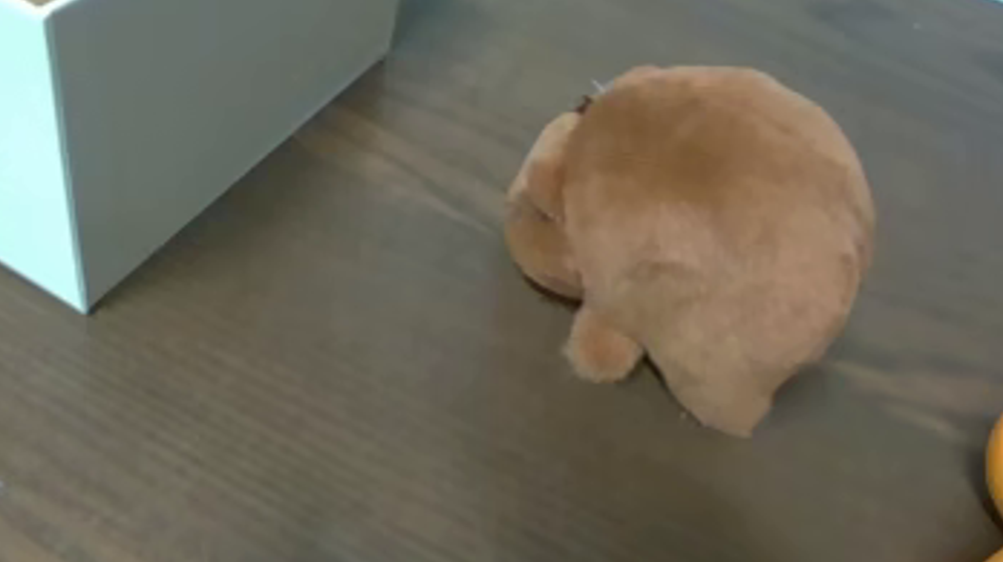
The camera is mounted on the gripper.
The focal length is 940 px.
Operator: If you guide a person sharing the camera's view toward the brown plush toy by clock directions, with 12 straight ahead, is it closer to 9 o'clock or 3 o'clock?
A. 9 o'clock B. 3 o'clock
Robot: B
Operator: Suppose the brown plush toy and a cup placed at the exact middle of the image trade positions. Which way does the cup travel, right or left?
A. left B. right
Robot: B
